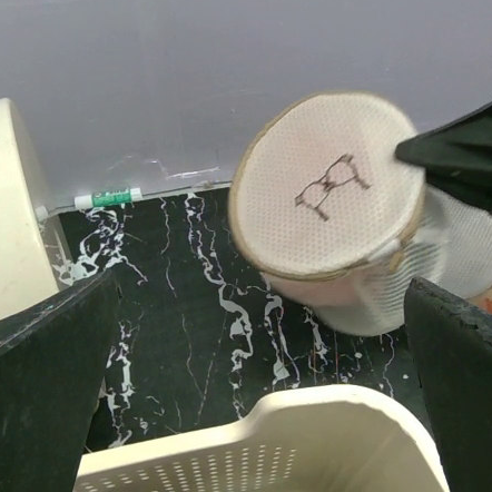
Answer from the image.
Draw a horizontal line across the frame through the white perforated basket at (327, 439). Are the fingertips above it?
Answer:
yes
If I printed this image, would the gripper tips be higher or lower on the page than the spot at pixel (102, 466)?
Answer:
higher
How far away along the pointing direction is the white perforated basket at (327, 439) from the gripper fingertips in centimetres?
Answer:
0.8
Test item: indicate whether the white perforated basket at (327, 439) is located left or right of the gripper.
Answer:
right
